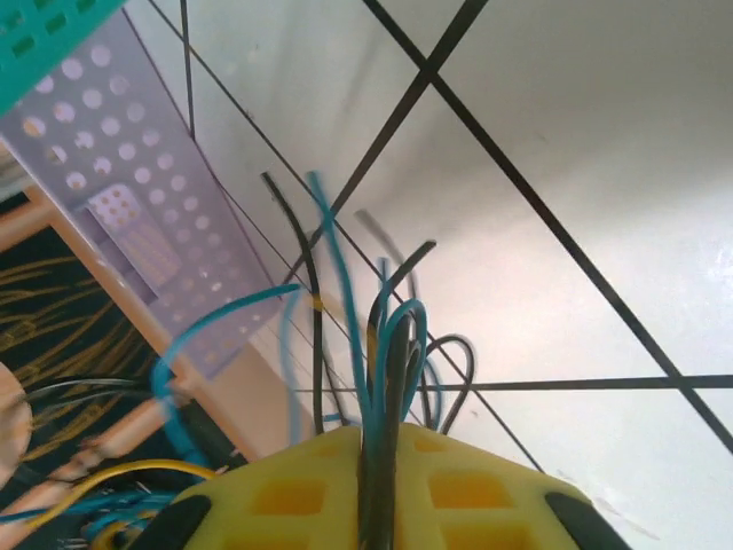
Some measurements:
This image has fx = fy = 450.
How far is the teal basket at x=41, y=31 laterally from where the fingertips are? 11.0 centimeters to the left, approximately.
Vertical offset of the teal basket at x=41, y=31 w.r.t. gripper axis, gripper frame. 8.0 centimeters up in the tool frame.
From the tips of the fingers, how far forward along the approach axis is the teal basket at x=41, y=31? 10.2 centimeters or so.
